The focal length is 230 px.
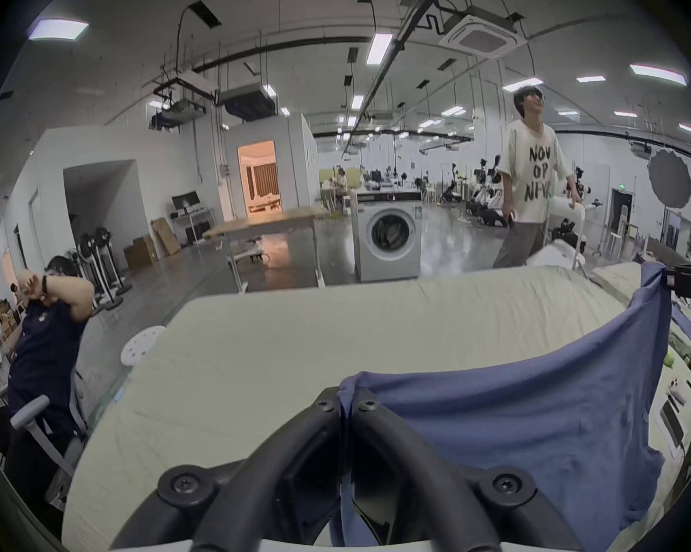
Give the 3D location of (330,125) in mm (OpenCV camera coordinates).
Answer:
(-544, -5606, 7388)

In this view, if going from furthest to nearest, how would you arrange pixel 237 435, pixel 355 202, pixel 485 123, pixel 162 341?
pixel 485 123
pixel 355 202
pixel 162 341
pixel 237 435

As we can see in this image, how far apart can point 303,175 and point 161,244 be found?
421.5cm

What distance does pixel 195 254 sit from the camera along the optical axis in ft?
13.290

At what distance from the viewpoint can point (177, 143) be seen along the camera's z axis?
172.82 inches

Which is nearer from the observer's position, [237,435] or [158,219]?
[237,435]

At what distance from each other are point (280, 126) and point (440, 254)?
5.777m

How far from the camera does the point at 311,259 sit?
3032mm

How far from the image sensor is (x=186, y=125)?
4477 mm

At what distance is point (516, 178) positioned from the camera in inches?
45.28

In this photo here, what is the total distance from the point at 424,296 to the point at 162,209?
19.340 ft

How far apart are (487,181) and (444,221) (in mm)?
1574

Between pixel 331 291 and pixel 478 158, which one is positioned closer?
pixel 331 291

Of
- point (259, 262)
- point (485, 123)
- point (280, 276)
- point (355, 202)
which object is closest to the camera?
point (355, 202)

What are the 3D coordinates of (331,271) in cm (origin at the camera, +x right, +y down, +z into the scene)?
(-15.2, -4.9, 257.3)

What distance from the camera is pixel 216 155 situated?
17.059 feet

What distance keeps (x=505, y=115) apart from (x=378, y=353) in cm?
826.9

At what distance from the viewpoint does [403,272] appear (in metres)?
2.177

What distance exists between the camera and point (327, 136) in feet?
23.301

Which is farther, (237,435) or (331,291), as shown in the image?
(331,291)

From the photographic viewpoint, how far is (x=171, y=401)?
0.396m

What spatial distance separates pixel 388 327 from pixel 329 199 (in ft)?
20.779

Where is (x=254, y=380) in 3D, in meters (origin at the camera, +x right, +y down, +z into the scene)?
(-0.219, 0.248, 0.485)
